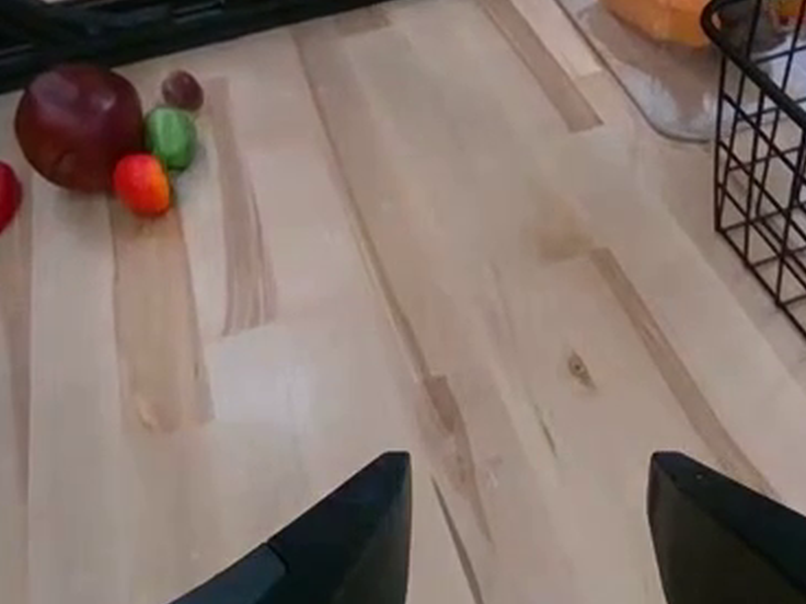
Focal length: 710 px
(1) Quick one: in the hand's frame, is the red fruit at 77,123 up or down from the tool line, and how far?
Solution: The gripper should go 0.046 meters up.
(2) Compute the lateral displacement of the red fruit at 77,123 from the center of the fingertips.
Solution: Best guess: 0.238 meters to the left.
